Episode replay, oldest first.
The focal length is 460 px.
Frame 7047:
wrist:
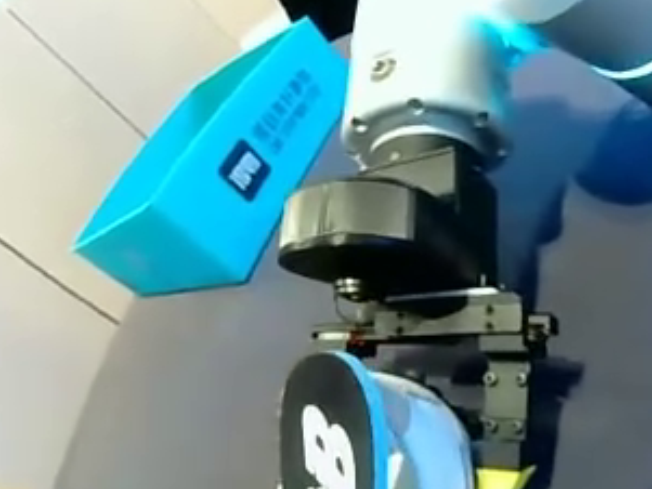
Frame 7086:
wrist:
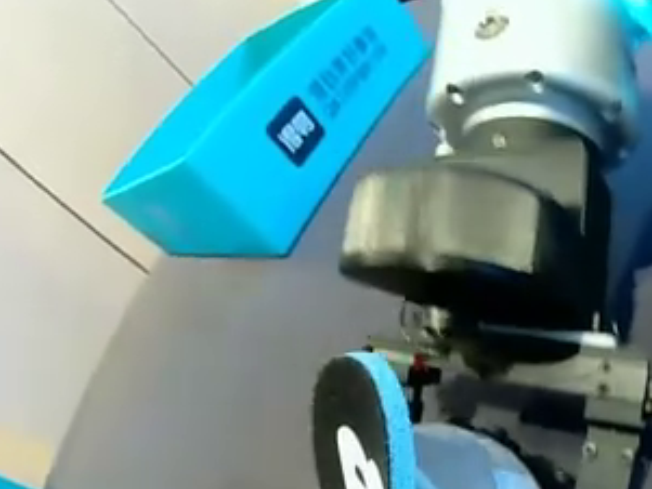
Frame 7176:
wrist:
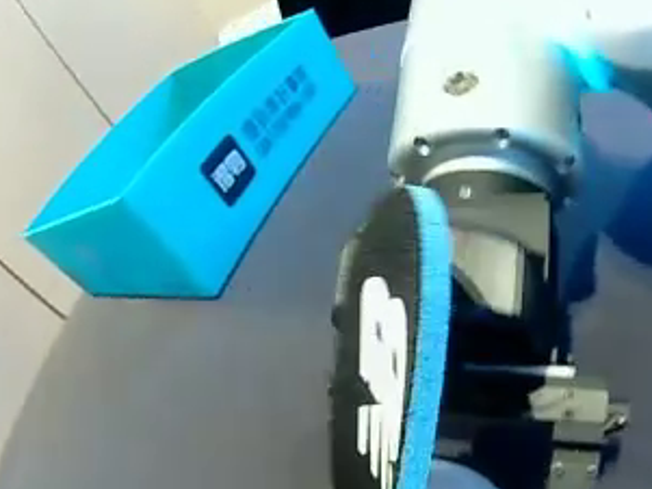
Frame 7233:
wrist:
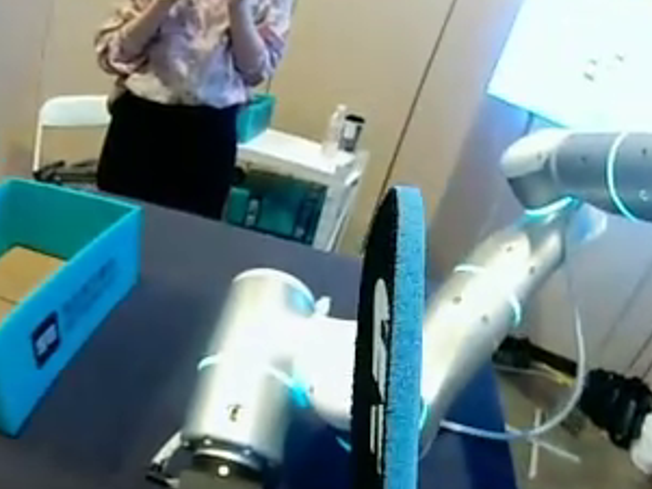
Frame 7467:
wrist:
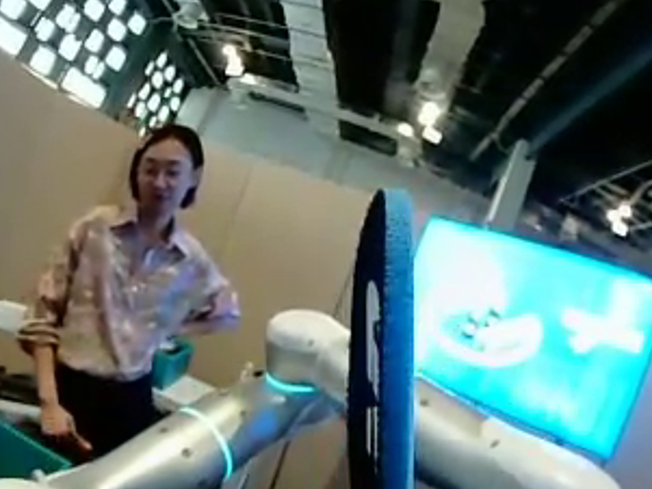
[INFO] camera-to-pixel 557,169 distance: 6904 millimeters
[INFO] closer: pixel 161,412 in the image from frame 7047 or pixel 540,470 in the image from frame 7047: Pixel 540,470 in the image from frame 7047
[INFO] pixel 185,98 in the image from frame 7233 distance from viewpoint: 1013 millimeters
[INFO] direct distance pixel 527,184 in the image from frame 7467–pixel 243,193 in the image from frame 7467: 5721 millimeters
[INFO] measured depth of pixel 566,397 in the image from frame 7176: 143 millimeters
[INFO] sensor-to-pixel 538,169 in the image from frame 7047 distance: 337 millimeters
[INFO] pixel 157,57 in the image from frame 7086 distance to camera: 1841 millimeters
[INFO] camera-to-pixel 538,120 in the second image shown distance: 157 millimeters
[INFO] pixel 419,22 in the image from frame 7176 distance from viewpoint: 223 millimeters
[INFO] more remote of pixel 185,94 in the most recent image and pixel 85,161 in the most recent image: Pixel 185,94 in the most recent image
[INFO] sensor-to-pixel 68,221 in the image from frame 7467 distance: 2413 millimeters
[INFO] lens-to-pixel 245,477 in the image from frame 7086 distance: 298 millimeters
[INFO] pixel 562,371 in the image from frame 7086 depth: 134 millimeters
